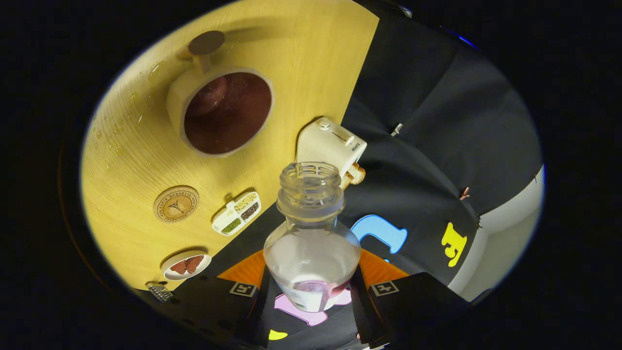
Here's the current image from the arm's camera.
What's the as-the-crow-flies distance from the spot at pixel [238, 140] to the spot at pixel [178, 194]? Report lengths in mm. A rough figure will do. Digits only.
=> 173
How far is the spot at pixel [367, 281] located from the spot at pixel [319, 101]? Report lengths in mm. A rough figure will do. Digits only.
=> 453
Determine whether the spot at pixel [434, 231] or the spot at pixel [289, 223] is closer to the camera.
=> spot at pixel [289, 223]
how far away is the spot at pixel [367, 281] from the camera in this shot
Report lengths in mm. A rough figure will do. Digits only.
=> 76
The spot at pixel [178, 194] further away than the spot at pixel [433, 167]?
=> no
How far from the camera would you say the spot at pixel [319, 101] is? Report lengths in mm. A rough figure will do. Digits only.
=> 391
